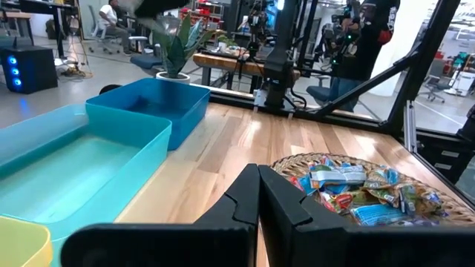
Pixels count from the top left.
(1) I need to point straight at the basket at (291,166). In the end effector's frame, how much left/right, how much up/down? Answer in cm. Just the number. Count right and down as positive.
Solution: [8.7, 15.5]
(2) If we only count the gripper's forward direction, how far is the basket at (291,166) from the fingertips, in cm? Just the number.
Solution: 31.3
